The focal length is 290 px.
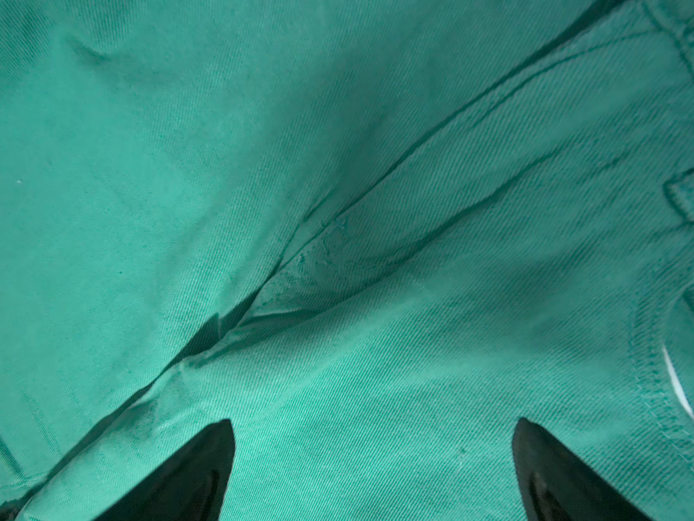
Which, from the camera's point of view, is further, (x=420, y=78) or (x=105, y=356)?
(x=105, y=356)

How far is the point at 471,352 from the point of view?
12.6 cm

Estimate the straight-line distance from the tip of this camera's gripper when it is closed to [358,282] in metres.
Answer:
0.062

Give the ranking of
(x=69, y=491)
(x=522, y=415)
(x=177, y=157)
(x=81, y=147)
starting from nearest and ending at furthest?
(x=522, y=415) < (x=177, y=157) < (x=81, y=147) < (x=69, y=491)

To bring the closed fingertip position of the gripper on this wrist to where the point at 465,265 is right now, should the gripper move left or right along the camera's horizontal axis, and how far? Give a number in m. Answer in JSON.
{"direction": "right", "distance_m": 0.042}

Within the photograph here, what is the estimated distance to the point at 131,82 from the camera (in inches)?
6.73

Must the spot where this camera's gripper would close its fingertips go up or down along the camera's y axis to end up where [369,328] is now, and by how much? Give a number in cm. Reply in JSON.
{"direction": "up", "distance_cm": 2.2}

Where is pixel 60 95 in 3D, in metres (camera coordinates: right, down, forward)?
(-0.173, -0.093, 0.194)

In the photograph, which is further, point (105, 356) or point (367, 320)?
point (105, 356)

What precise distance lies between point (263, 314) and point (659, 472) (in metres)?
0.183

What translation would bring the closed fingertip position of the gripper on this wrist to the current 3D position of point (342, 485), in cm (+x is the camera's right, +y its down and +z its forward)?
(-1.0, 6.3, 6.6)

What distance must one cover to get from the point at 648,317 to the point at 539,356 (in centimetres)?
3.9

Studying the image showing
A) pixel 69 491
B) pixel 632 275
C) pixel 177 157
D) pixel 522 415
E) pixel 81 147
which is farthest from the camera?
pixel 69 491

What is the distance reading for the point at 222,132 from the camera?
0.507 ft

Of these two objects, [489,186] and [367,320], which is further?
[367,320]

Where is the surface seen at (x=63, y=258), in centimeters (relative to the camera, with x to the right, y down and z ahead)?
(-19.4, -0.1, 21.7)

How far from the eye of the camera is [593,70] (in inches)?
3.70

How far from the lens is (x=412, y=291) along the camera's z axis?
13.1cm

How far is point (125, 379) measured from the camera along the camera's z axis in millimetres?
210

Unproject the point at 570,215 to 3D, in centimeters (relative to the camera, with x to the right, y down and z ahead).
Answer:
(8.4, -1.6, 10.3)

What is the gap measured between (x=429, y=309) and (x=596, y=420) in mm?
79

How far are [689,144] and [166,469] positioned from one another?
0.177 metres

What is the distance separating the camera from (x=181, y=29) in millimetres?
153

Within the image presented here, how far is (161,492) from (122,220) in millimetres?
171

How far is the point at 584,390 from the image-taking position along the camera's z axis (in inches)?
4.39

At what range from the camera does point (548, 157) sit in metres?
0.104

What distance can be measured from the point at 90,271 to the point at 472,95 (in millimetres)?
249
